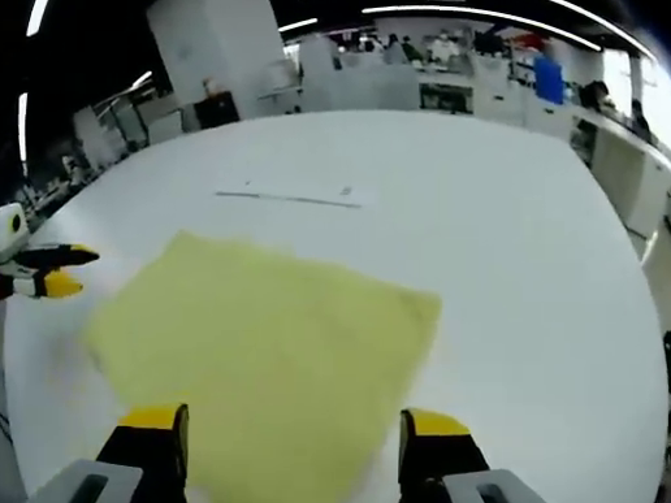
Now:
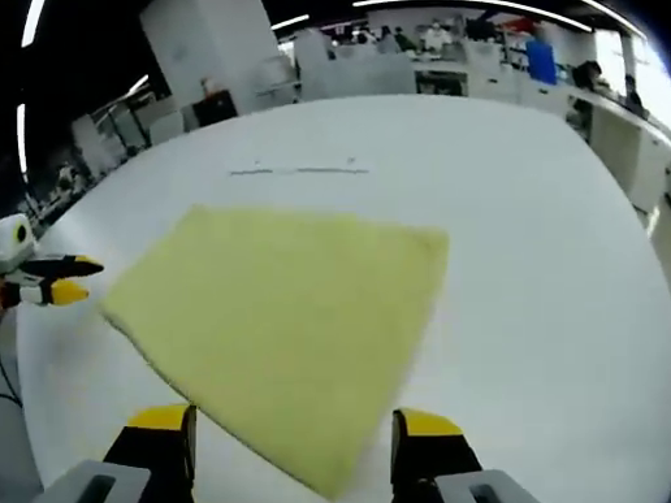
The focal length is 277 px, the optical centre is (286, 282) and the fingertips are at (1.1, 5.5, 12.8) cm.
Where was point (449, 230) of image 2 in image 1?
[442, 291]
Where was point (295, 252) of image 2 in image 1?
[278, 304]
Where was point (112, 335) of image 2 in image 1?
[95, 368]
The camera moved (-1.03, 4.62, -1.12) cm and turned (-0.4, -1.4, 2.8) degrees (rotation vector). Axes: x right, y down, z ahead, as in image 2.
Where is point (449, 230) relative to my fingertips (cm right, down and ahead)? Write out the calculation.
Match in image 1: (442, 291)
Lens distortion: too large to triangulate
Estimated depth ≈ 22.2 cm
Right of the camera ≈ 15.1 cm
Down from the camera ≈ -4.8 cm
From the fingertips = (right, down, depth) − fingertips = (15.1, -4.8, 22.2) − (1.1, 5.5, 12.8) = (14.0, -10.3, 9.4) cm
Would the fingertips close on that exact spot? no
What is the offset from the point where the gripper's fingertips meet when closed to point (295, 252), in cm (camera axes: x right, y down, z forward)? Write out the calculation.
Match in image 1: (278, 304)
Lens distortion: small
Corrected for the turn = (278, 304) rotated by (0.4, 1.4, -2.8) degrees = (286, 302)
Parallax in y = 302 − 252 = 50 px
Pixels from centre = 302 − 282 = 20 px
Depth = (focal length × move down − pixels from centre × move ahead) / parallax = (277 × 4.62 − 20 × (-1.12)) / 50 = (1279.74 − (-22.4)) / 50 = 1302.14 / 50 = 26.0 cm
Right of the camera = (x − centre x) × depth / focal length = (295 − 286) × 26.0 / 277 = 0.8 cm
Down from the camera = (y − centre y) × depth / focal length = (252 − 282) × 26.0 / 277 = -2.8 cm
From the fingertips = (right, down, depth) − fingertips = (0.8, -2.8, 26.0) − (1.1, 5.5, 12.8) = (-0.3, -8.3, 13.2) cm
Would the fingertips close on that exact spot? no
